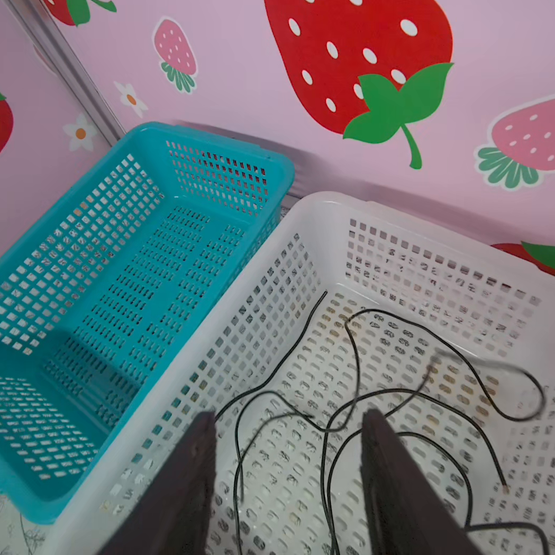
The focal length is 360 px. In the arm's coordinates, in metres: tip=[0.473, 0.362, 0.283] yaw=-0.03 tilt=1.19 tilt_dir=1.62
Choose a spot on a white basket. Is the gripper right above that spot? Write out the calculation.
White basket: pixel (345, 247)
Spot straight below the gripper: (344, 514)
Gap right in the image ~ 0.026 m
Gap up in the image ~ 0.201 m
Image right, in the arm's axes = (cos(yaw), sin(yaw)) = (cos(-0.03), sin(-0.03)) = (1.000, -0.030)
Image up, in the arm's axes = (-sin(yaw), cos(yaw)) = (0.030, 1.000)
Move = gap right * image right + gap up * image up = 0.026 * (1.000, -0.030) + 0.201 * (0.030, 1.000) = (0.032, 0.200) m
Target = tip + move = (0.473, 0.362) + (0.032, 0.200) = (0.505, 0.562) m
Length of the move = sqrt(0.032**2 + 0.200**2) = 0.203 m
Lined up (within 0.02 m)? 0.203 >= 0.02, so no
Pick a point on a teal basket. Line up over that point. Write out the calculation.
Teal basket: pixel (38, 364)
Spot straight below the gripper: (344, 514)
Gap right in the image ~ -0.343 m
Gap up in the image ~ 0.139 m
Image right, in the arm's axes = (cos(yaw), sin(yaw)) = (cos(-0.03), sin(-0.03)) = (1.000, -0.030)
Image up, in the arm's axes = (-sin(yaw), cos(yaw)) = (0.030, 1.000)
Move = gap right * image right + gap up * image up = -0.343 * (1.000, -0.030) + 0.139 * (0.030, 1.000) = (-0.339, 0.149) m
Target = tip + move = (0.473, 0.362) + (-0.339, 0.149) = (0.134, 0.511) m
Length of the move = sqrt((-0.339)**2 + 0.149**2) = 0.370 m
Already lined up (within 0.02 m)? 0.370 >= 0.02, so no
